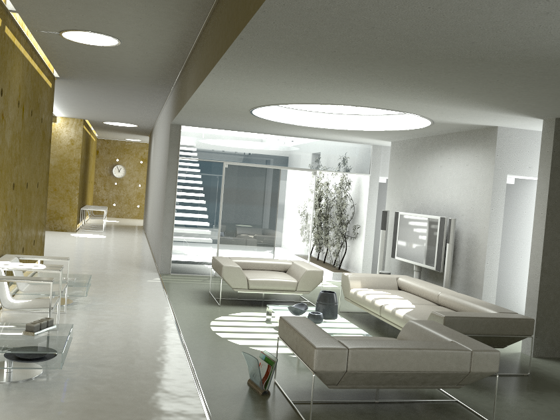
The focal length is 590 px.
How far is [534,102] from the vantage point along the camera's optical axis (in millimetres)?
5829

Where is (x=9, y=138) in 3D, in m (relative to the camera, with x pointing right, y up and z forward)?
(-3.10, 0.82, 6.67)

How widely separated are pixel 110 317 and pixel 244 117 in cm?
354

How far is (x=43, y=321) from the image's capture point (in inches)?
194

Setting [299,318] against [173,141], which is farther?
[173,141]

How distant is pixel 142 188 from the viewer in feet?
82.4

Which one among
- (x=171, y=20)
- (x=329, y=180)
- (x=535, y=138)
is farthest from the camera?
(x=329, y=180)

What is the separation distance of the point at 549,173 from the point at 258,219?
5.51 meters

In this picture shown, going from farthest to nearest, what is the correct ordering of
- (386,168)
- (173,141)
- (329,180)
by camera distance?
(329,180), (386,168), (173,141)

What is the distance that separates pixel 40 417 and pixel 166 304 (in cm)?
405

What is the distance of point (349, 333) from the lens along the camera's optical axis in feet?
20.5

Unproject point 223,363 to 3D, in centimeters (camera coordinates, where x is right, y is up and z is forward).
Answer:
(-53, -143, 549)

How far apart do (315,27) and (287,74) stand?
1580mm

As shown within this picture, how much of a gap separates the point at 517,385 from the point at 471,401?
33.5 inches

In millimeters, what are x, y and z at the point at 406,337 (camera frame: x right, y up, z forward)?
(1120, -1124, 5230)

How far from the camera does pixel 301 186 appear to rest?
11.1 meters

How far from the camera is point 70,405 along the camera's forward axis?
4.17 meters

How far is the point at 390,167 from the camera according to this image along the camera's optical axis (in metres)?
10.7

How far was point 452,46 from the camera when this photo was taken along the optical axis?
4.01m

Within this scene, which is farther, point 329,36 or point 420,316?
point 420,316

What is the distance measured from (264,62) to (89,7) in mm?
2090

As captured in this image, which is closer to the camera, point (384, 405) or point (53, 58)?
point (384, 405)

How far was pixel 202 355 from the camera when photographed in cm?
567
